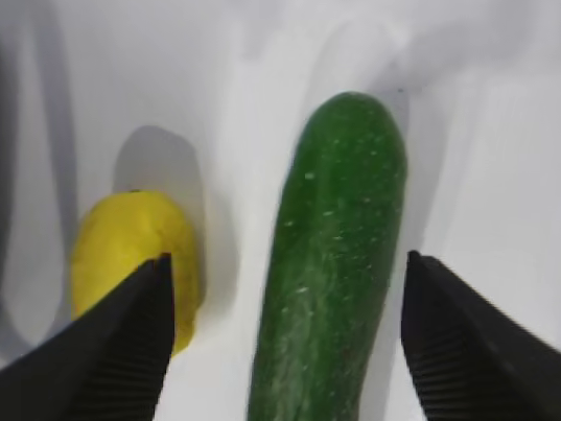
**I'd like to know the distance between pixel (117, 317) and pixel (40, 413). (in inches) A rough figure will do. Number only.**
1

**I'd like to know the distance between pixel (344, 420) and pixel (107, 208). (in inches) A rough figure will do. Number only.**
5

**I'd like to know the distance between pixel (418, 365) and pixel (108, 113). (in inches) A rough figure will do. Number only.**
8

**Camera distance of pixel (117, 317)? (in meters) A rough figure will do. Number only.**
0.09

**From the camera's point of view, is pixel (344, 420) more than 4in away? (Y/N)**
Y

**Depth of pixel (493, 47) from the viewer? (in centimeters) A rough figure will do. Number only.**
19

